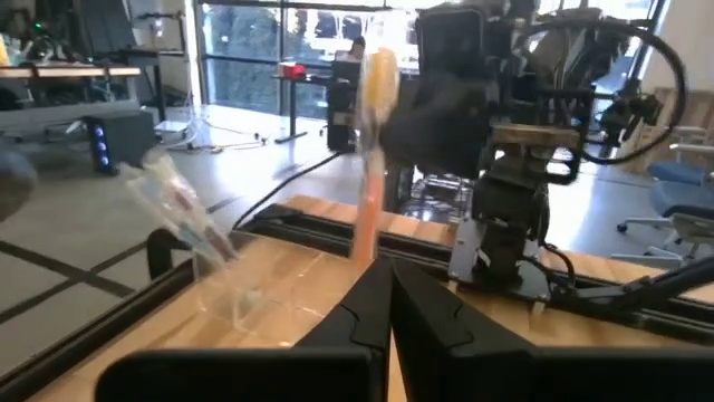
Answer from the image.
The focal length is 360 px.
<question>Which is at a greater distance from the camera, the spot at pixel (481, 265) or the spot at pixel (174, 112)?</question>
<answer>The spot at pixel (174, 112)</answer>
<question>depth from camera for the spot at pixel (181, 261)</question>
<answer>0.491 metres</answer>
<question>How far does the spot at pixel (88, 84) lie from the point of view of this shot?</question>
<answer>3.199 metres</answer>
